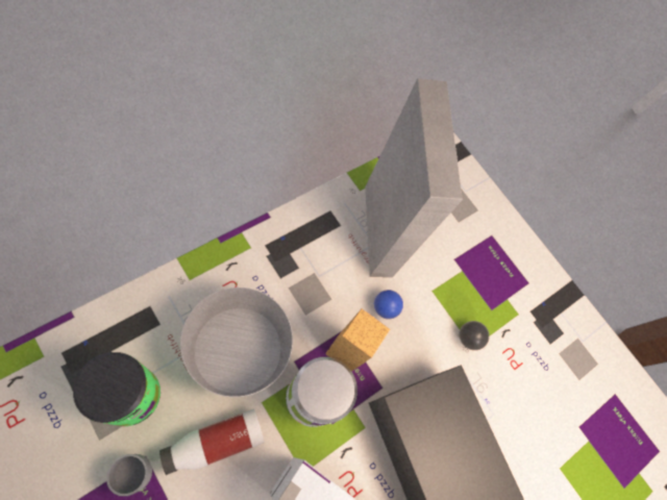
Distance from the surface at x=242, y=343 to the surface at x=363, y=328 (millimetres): 184 millimetres
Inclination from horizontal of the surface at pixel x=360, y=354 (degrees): 89 deg
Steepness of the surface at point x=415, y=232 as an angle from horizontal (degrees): 90 deg
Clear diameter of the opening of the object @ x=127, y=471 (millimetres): 39 millimetres
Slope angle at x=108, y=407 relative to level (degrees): 0 deg
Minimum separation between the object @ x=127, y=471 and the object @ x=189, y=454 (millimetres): 17 millimetres
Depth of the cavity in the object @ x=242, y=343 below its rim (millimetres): 65 millimetres
